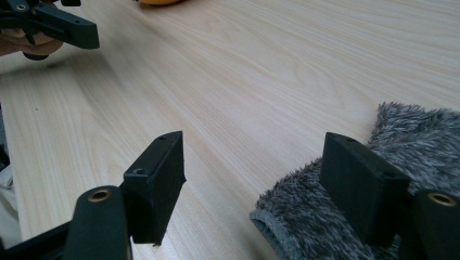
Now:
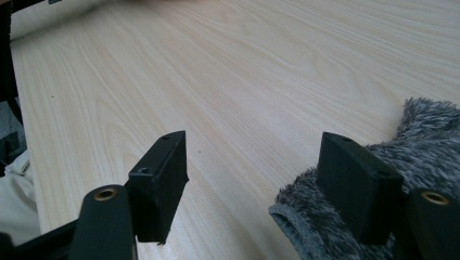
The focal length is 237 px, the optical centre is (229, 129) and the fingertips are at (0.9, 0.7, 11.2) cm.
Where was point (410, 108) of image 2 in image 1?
[383, 113]
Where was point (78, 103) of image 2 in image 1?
[63, 115]
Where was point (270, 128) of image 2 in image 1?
[252, 135]
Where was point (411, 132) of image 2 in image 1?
[384, 135]
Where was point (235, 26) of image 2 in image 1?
[219, 35]
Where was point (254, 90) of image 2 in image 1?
[237, 98]
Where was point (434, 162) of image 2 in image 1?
[402, 164]
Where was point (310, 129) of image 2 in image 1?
[291, 135]
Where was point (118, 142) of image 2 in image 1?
[103, 153]
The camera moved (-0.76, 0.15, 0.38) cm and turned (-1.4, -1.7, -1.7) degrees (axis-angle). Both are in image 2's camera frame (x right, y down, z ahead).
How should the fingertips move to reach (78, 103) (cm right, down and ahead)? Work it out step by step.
Match in image 1: (63, 115)
Lens distortion: small
Corrected for the turn = (63, 115) rotated by (1.4, 1.7, 1.7) degrees = (74, 105)
Shift in x = 74 - 78 = -4 px, too small to triangulate
Depth by eye ≈ 22.9 cm
Right of the camera ≈ -14.8 cm
Down from the camera ≈ -2.6 cm
From the fingertips = (right, down, depth) - fingertips = (-14.8, -2.6, 22.9) - (0.9, 0.7, 11.2) = (-15.7, -3.3, 11.7) cm
Between the fingers? no
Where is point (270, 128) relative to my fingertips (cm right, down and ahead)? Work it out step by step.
Match in image 1: (252, 135)
Lens distortion: small
Corrected for the turn = (252, 135) rotated by (1.4, 1.7, 1.7) degrees = (259, 130)
Shift in x = 259 - 270 = -11 px
Pixels from centre = 259 - 229 = 30 px
Depth = (focal length × move right - pixels from centre × move ahead) / shift = (237 × (-0.76) - 30 × 0.38) / (-11) = (-180.12 - 11.4) / (-11) = -191.52 / (-11) = 17.4 cm
Right of the camera = (x - centre x) × depth / focal length = (270 - 229) × 17.4 / 237 = 3.0 cm
Down from the camera = (y - centre y) × depth / focal length = (128 - 129) × 17.4 / 237 = -0.1 cm
From the fingertips = (right, down, depth) - fingertips = (3.0, -0.1, 17.4) - (0.9, 0.7, 11.2) = (2.1, -0.8, 6.2) cm
Between the fingers? no
